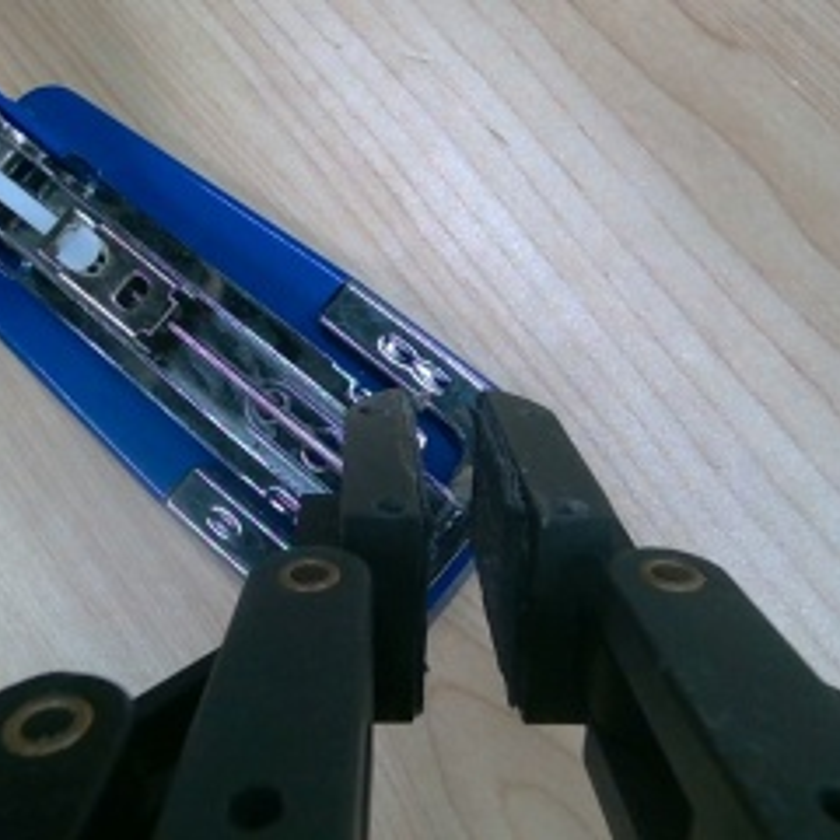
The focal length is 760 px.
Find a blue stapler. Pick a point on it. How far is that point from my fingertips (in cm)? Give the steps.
Where the fingertips would meet: pixel (443, 463), depth ~ 11.2 cm
Blue stapler: pixel (211, 344), depth ~ 14.6 cm
Forward = object depth - fingertip depth = 14.6 - 11.2 = 3.4 cm
Right of the fingertips ~ -4.2 cm
Down from the fingertips ~ -2.1 cm
Distance = sqrt(forward**2 + right**2 + down**2) = sqrt(3.4**2 + (-4.2)**2 + (-2.1)**2) = 5.8 cm
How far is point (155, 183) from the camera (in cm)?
15.7
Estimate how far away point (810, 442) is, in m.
0.140
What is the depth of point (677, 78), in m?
0.153
